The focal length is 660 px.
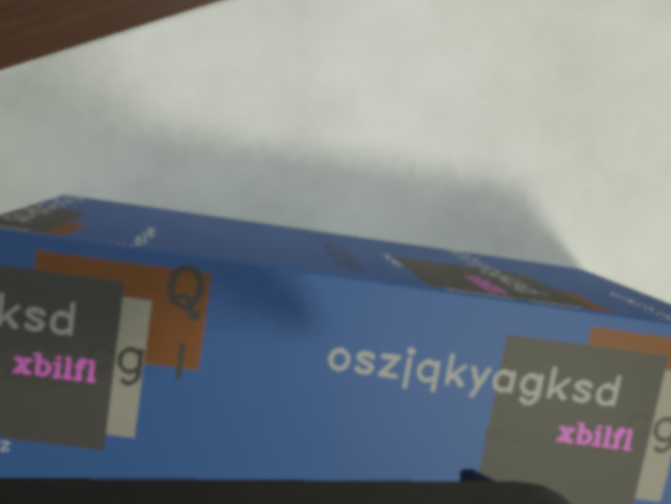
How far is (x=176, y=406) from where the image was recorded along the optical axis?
19.7 cm

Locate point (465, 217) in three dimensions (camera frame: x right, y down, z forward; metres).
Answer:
(0.057, -0.015, 0.301)

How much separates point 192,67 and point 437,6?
0.107 metres

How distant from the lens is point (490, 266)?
26.8 centimetres

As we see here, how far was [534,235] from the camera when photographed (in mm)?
306

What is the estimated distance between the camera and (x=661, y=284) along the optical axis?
12.53 inches

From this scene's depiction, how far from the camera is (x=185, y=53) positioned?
0.273 metres

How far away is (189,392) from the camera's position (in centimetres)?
19.7

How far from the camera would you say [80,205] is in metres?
0.251

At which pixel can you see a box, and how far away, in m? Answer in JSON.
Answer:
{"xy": [331, 367], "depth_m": 0.201}

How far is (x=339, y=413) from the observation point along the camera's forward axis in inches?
8.03

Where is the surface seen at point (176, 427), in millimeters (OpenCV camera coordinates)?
(-48, 53, 198)
